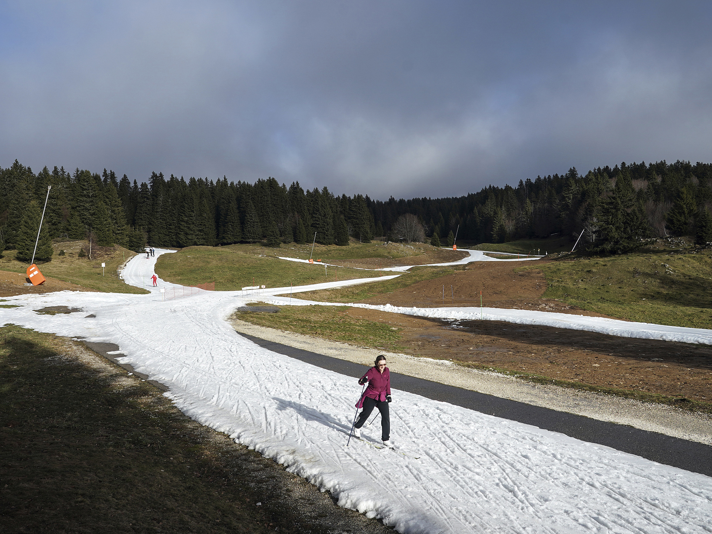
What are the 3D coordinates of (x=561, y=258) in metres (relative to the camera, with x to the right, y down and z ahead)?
(29.33, -1.15, 63.35)

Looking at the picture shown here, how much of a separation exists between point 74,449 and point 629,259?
177 feet

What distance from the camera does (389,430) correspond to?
338 inches

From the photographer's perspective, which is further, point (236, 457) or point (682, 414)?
point (682, 414)

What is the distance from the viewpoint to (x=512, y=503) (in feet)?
21.6

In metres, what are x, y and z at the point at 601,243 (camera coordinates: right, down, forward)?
(33.88, -3.29, 61.55)

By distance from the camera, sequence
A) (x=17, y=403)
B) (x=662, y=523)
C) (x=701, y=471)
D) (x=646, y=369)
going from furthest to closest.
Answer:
(x=646, y=369) → (x=17, y=403) → (x=701, y=471) → (x=662, y=523)

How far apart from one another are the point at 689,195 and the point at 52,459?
303 feet

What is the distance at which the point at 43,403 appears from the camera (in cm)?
972

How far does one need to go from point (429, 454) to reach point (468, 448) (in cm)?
83

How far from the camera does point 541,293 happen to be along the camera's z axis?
41.5 meters

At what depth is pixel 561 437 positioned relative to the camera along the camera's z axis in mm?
9164

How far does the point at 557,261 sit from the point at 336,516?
57679 millimetres

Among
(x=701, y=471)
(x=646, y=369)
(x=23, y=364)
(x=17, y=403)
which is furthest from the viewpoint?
(x=646, y=369)

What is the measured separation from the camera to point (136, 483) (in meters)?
6.27

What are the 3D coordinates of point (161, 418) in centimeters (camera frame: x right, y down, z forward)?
(-455, 354, 968)

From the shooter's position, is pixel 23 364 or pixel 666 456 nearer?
pixel 666 456

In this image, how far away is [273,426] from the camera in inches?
374

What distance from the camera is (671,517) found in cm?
624

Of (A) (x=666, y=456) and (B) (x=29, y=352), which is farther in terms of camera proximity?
(B) (x=29, y=352)

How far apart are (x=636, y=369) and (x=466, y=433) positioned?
10930 mm

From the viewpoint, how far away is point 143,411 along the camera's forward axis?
32.8 feet

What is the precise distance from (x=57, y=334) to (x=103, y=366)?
24.3ft
